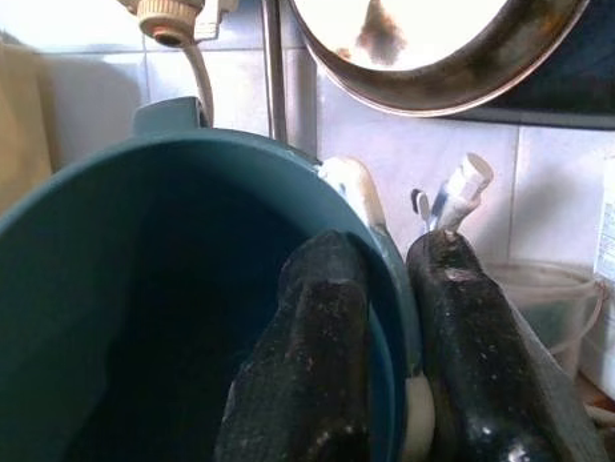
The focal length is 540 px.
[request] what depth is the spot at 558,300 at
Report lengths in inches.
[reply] It's about 14.9 in away.
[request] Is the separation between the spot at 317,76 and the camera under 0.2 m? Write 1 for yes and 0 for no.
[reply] 0
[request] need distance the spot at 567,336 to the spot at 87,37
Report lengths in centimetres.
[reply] Roughly 56.5 cm in a straight line.
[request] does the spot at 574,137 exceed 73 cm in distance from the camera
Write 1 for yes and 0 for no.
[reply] 0
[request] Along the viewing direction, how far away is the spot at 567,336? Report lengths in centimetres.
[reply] Close to 38.0 cm.
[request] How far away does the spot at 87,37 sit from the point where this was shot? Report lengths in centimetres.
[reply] I'd estimate 60.3 cm.
